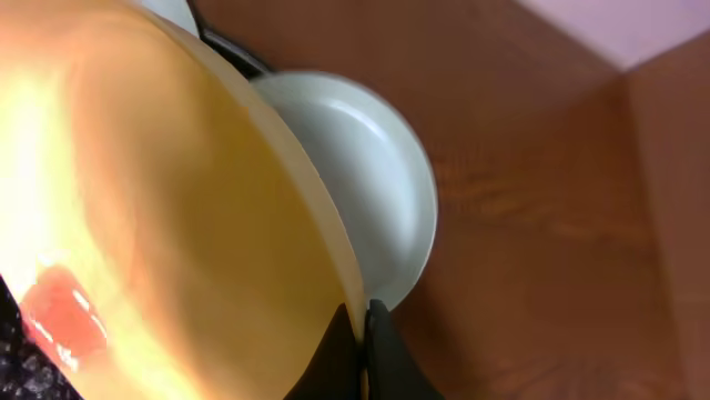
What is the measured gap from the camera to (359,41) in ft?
1.186

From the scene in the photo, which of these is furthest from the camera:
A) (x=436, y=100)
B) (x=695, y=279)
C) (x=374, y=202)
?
(x=695, y=279)

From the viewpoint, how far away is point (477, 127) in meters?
0.414

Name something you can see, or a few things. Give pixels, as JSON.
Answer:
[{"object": "plate", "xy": [155, 222]}]

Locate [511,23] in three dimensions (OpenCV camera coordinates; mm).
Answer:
(228, -249, 509)

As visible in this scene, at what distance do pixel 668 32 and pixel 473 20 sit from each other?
365mm

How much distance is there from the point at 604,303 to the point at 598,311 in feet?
0.056

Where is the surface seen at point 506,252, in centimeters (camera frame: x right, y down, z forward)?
(16.5, 5.8, 38.4)

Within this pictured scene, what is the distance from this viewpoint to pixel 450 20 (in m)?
0.443

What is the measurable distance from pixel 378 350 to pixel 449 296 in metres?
0.287

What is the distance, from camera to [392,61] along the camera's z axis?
376 millimetres

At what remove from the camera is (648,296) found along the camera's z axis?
497 mm

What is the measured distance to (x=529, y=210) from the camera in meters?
0.420

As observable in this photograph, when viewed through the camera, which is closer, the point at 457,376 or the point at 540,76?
the point at 457,376

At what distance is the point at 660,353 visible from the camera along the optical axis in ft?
1.560

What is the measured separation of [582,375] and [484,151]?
0.269 meters

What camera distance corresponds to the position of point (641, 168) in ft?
1.924

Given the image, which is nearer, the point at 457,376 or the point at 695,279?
the point at 457,376
